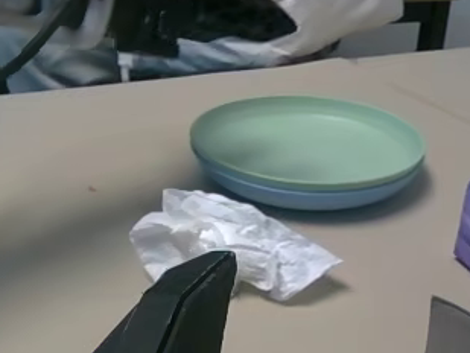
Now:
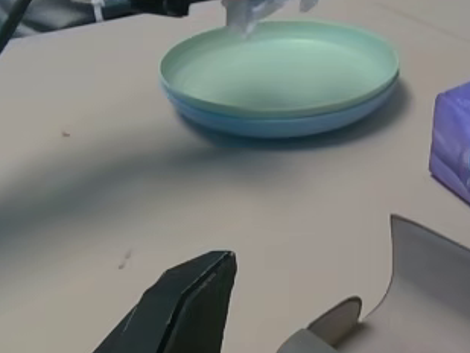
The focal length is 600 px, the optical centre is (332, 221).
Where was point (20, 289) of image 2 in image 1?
[41, 342]
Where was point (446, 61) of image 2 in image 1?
[466, 149]
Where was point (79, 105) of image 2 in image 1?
[107, 161]
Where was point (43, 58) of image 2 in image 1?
[73, 112]
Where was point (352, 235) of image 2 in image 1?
[379, 313]
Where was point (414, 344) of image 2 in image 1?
out of view
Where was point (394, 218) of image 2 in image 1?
[434, 300]
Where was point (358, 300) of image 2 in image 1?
out of view
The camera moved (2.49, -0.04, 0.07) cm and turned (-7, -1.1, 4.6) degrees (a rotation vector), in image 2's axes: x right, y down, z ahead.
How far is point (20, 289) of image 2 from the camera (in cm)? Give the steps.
Same point in image 1: (41, 342)
Lens distortion: small
With the camera's turn undone = (41, 342) rotated by (7, 1.1, -4.6) degrees = (68, 288)
Disparity in x = 68 - 20 = 48 px
Pixels from centre = 68 - 332 = -264 px
Depth = (focal length * move right - pixels from centre * move ahead) / disparity = (600 * 2.49 - (-264) * 0.07) / 48 = (1494 - (-18.48)) / 48 = 1512.48 / 48 = 31.5 cm
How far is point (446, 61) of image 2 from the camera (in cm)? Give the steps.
Same point in image 1: (466, 149)
Lens distortion: small
With the camera's turn undone = (466, 149) rotated by (7, 1.1, -4.6) degrees = (472, 61)
Disparity in x = 472 - 446 = 26 px
Pixels from centre = 472 - 332 = 140 px
Depth = (focal length * move right - pixels from centre * move ahead) / disparity = (600 * 2.49 - 140 * 0.07) / 26 = (1494 - 9.8) / 26 = 1484.2 / 26 = 57.1 cm
